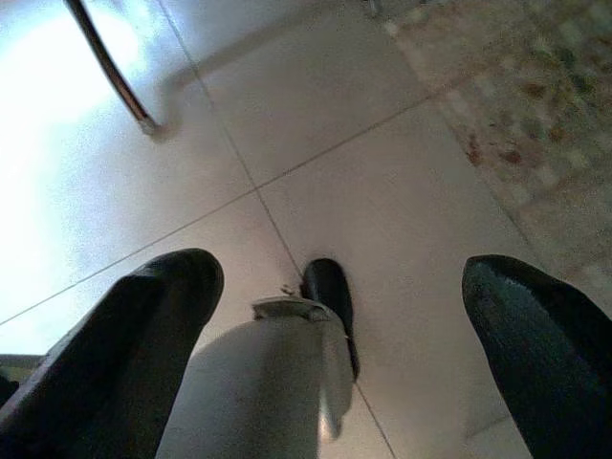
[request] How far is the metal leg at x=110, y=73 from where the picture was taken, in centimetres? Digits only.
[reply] 60
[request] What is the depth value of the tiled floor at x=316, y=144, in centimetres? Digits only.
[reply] 63
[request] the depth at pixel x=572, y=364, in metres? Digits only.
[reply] 0.06
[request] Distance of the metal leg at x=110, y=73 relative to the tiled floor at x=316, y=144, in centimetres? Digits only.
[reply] 34
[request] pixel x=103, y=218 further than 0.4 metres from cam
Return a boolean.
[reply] True
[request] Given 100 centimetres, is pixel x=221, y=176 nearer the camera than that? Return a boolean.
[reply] True
